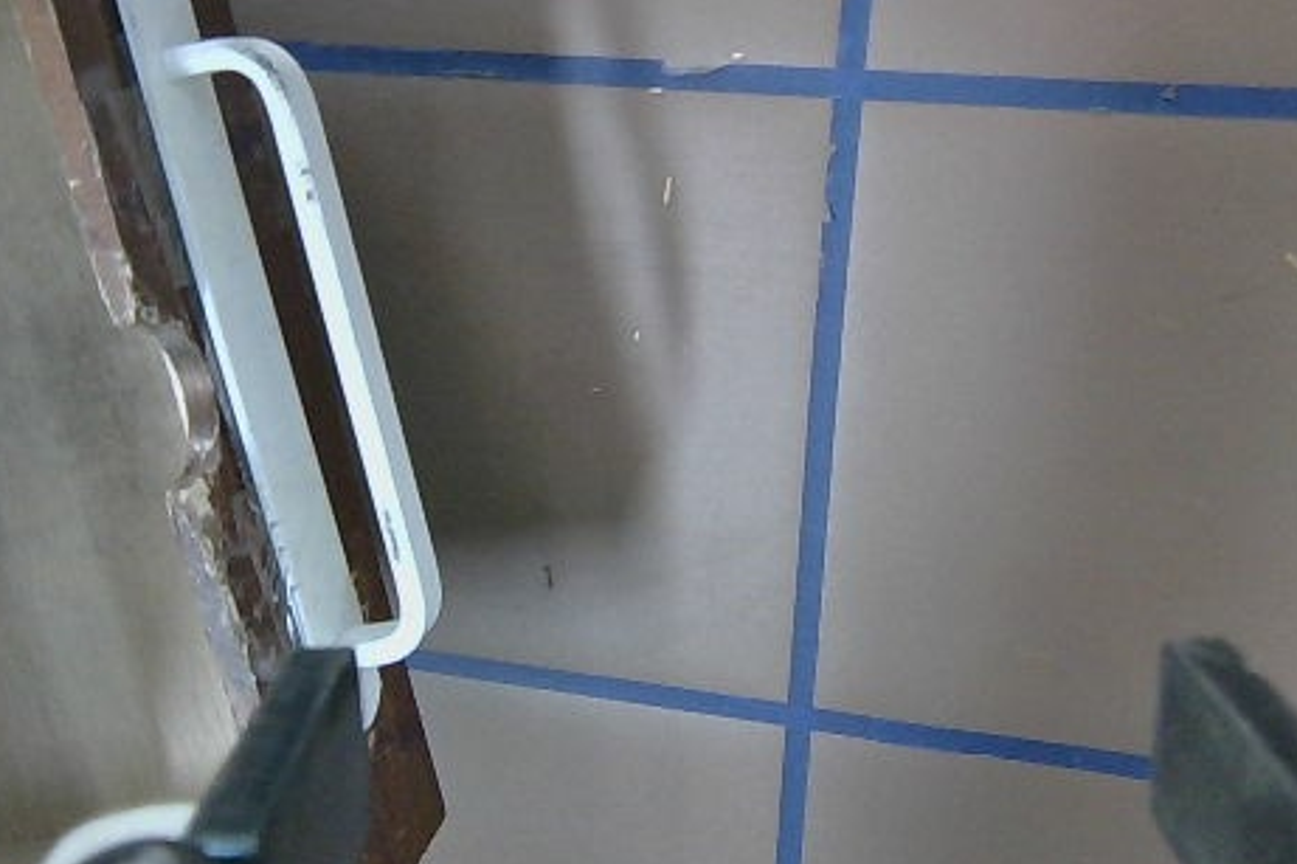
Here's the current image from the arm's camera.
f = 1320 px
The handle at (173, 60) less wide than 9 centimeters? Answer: Yes.
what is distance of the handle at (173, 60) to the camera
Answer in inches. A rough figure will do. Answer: 12 inches.
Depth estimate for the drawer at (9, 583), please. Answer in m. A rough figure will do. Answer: 0.41 meters.
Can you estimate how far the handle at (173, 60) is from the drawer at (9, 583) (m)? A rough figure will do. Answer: 0.19 meters.
